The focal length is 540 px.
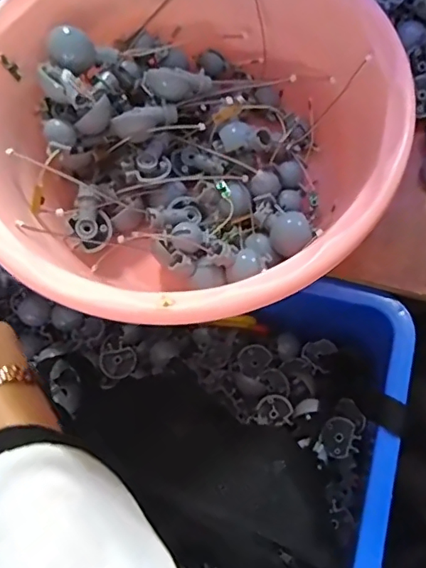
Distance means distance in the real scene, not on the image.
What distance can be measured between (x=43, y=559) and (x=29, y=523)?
0.081ft

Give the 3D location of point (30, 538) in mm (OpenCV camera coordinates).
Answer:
(-117, 164, 348)

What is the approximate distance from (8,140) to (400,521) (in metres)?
0.46

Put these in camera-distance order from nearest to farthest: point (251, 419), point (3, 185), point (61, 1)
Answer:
point (3, 185) → point (61, 1) → point (251, 419)

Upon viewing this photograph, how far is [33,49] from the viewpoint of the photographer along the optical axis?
0.46 m

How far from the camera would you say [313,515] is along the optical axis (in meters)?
0.42

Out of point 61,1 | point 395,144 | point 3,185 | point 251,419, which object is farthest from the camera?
point 251,419

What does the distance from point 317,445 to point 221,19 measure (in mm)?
394

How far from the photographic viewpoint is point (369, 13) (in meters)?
0.41

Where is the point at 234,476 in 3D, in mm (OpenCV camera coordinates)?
(18, 158, 430)

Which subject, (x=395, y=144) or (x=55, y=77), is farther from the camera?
(x=55, y=77)

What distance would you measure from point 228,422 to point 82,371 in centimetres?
18.9

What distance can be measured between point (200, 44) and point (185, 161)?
113 millimetres

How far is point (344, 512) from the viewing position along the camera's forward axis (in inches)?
18.33

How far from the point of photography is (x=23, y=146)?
0.46 meters

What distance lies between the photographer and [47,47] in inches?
18.18

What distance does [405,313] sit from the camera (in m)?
0.45

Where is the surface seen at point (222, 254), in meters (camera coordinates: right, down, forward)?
(0.008, -0.023, 0.422)

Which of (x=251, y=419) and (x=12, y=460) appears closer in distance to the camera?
(x=12, y=460)

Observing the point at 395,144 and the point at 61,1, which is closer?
the point at 395,144

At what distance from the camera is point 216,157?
1.560 ft

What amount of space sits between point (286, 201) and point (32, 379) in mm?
256

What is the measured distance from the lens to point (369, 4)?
40.6 cm
